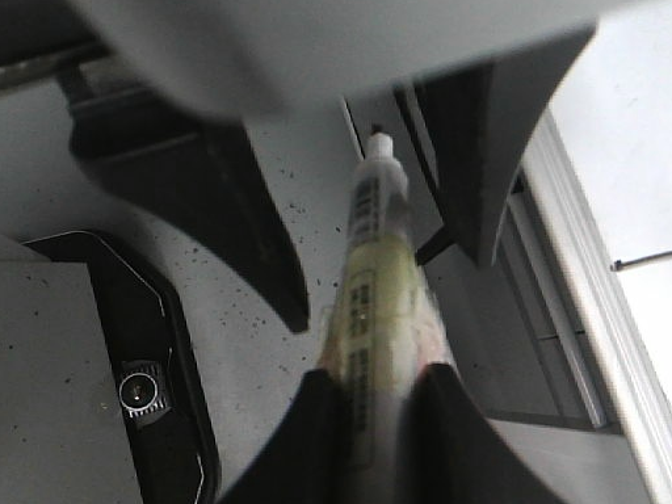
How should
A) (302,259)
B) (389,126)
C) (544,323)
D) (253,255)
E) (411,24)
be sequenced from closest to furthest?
(411,24) → (253,255) → (544,323) → (389,126) → (302,259)

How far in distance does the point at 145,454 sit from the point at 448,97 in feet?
2.808

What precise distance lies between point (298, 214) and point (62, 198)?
0.388 m

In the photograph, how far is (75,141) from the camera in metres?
0.100

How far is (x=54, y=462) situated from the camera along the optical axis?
0.663 metres

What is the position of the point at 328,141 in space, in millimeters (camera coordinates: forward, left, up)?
(1169, 13, 202)

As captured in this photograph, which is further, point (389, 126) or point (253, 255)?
point (389, 126)

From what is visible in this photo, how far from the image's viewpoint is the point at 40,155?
43.40 inches

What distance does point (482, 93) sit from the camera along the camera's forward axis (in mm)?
110

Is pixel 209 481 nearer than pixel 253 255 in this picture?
No

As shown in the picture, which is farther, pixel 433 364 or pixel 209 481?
pixel 209 481

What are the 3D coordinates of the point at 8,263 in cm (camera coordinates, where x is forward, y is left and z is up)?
(71.0, 34.7, -1.2)

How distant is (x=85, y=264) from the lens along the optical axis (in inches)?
36.33

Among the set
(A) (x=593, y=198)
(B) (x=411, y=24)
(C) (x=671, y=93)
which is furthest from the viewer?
(A) (x=593, y=198)

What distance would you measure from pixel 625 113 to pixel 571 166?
0.100ft

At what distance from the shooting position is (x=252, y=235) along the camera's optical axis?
0.399 ft

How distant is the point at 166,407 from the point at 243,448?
0.661ft

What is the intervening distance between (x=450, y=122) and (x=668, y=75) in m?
0.162

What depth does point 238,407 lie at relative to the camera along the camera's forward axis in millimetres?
1054

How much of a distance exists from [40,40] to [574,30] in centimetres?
8.2

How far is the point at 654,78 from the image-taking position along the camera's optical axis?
0.250 meters

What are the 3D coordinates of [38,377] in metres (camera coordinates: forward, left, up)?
(0.685, 0.304, -0.128)

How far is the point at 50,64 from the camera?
3.91 inches
